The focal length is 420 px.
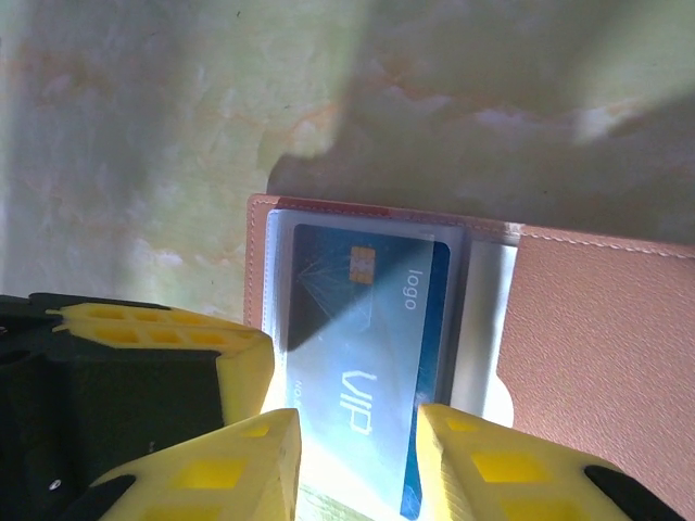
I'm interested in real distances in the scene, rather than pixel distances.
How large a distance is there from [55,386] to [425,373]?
0.299ft

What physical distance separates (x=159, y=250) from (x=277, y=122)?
89 mm

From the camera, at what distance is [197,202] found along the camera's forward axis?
0.184 meters

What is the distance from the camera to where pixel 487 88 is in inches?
4.77

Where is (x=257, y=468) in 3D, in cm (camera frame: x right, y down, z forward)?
(-1.4, 3.2, 6.6)

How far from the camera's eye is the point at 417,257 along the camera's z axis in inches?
4.74

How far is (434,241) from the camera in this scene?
118mm

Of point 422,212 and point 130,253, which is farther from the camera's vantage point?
point 130,253

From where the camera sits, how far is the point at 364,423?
0.136 m

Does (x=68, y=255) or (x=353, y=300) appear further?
(x=68, y=255)

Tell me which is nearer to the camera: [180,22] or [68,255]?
[180,22]

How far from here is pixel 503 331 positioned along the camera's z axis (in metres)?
0.125

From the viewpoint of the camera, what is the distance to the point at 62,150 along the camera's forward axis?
0.759 feet

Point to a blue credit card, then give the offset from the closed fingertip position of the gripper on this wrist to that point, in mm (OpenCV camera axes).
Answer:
(357, 326), offset (1, -16, 40)

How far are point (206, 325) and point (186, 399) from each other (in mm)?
36

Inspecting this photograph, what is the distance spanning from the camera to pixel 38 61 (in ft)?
0.766

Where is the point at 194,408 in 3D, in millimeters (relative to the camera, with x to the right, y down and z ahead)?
(-39, 37, 106)

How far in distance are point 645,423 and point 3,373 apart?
150mm

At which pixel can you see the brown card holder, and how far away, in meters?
(597,326), 0.113 meters
